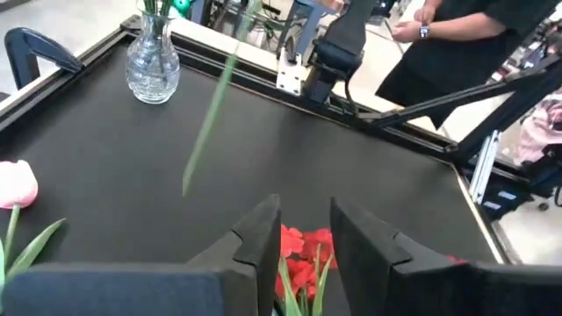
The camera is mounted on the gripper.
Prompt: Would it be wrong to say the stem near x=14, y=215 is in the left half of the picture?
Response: no

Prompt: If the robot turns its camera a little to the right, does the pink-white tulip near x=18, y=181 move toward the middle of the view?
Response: no

